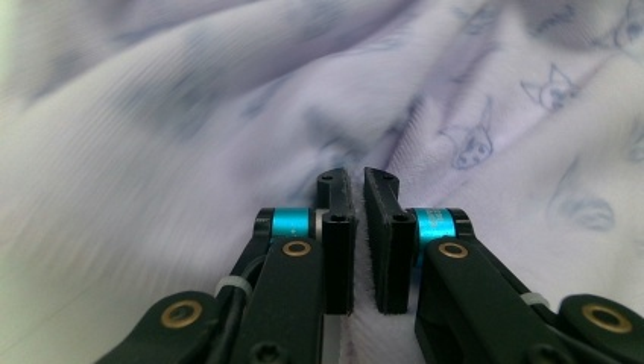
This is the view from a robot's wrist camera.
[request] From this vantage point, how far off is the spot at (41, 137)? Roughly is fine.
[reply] roughly 5 inches
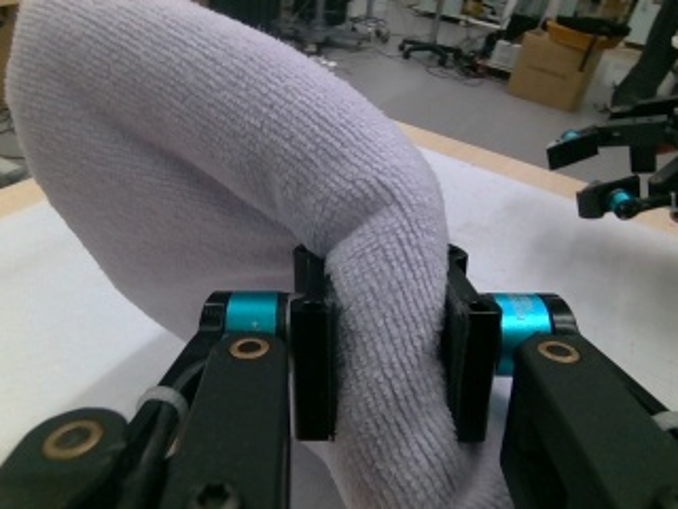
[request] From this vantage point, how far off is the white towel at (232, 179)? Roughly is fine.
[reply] roughly 4 inches
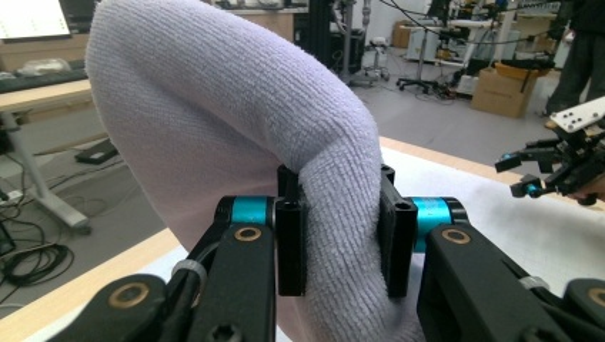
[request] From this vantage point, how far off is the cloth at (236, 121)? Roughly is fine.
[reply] roughly 4 inches
